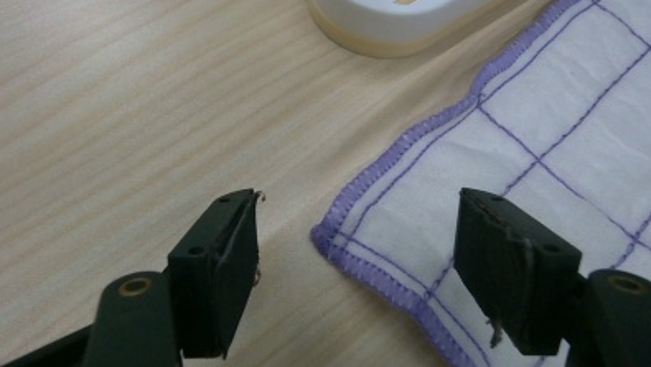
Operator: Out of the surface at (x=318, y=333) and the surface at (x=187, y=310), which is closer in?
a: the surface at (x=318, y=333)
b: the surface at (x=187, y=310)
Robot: b
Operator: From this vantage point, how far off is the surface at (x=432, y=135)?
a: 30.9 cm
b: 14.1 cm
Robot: b
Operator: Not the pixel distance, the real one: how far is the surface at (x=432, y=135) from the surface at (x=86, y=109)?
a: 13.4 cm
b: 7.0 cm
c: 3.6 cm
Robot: a
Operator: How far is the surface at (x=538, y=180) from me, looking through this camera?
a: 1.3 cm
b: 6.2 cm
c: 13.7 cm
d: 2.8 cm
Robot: c
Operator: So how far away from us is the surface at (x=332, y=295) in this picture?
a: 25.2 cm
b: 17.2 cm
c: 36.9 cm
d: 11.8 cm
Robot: d
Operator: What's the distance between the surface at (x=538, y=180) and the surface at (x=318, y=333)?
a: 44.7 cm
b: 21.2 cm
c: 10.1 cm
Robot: c
